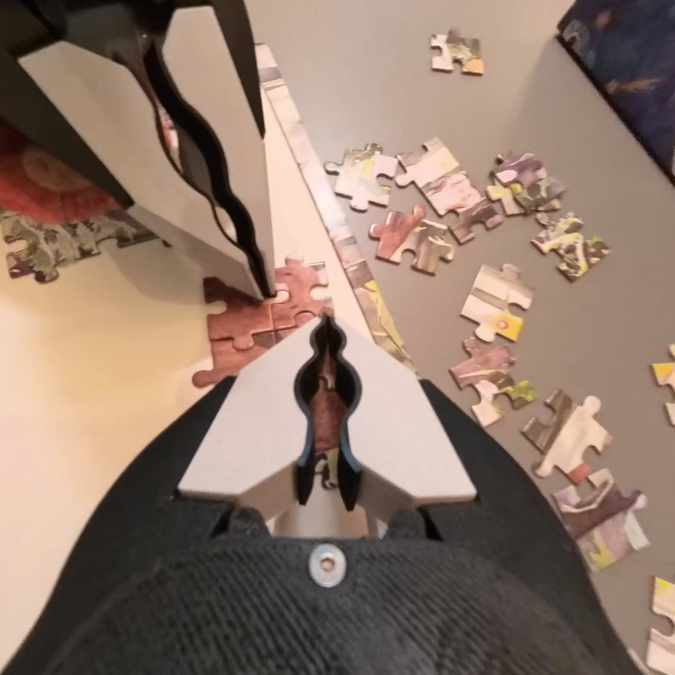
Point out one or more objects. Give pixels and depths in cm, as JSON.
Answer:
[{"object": "dark blue box", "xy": [648, 69], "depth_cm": 20.3}, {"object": "grey table", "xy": [401, 69], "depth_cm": 21.5}]

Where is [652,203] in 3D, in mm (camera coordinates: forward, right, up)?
(200, 191, 81)

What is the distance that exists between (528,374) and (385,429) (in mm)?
119

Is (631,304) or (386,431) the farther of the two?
(631,304)

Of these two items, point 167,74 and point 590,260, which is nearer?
point 167,74

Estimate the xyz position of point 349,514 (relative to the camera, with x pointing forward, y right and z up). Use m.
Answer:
(0.136, 0.005, -0.077)

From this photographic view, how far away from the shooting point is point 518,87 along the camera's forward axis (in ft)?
0.72

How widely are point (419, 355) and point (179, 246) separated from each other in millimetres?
118

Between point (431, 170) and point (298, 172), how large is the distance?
7.9 cm

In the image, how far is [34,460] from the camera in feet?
0.42

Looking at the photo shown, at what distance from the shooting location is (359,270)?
0.17 m

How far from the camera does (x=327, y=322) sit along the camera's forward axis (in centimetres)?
13.0

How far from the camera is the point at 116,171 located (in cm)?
10.2

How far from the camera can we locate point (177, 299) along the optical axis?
0.16 m

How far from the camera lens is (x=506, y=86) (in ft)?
0.72

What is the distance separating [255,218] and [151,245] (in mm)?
68

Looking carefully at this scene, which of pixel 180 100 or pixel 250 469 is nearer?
pixel 250 469

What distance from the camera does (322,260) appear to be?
17.0cm
